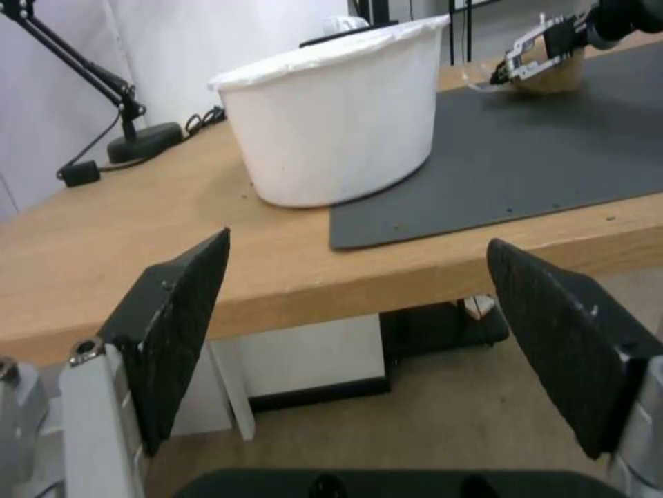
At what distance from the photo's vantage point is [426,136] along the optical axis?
308mm

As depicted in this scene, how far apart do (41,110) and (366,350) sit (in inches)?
40.05

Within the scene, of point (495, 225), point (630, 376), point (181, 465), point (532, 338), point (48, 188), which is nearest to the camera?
point (630, 376)

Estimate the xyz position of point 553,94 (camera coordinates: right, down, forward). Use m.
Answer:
(0.282, -0.149, 0.423)

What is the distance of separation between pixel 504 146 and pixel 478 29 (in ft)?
9.809

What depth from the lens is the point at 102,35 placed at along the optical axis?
0.754 meters

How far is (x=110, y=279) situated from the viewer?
0.281 meters

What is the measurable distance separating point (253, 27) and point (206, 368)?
76.9 cm

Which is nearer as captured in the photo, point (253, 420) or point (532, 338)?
point (532, 338)

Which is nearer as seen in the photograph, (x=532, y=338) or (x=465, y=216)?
(x=532, y=338)

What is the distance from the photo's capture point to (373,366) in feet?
3.708

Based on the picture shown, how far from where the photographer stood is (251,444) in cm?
109.4

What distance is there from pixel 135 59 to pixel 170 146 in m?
0.280

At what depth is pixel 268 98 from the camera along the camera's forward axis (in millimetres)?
254

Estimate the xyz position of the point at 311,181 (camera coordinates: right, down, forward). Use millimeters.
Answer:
(-17, -44, 282)

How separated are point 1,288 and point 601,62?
0.776 meters

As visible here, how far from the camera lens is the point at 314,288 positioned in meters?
0.222

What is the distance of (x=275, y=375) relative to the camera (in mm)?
1156

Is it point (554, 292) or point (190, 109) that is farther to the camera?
point (190, 109)

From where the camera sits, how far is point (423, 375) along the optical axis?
1.155 metres

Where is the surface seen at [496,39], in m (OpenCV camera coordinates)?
(1.391, -1.335, 2.815)

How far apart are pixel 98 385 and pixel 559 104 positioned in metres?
0.474

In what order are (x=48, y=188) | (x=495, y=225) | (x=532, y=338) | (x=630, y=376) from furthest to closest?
(x=48, y=188) > (x=495, y=225) > (x=532, y=338) > (x=630, y=376)
